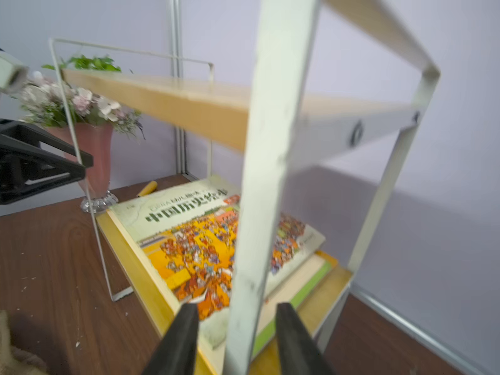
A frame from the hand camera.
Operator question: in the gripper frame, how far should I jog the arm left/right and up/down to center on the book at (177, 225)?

Left 0.067 m / down 0.092 m

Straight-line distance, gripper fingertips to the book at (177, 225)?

About 0.213 m

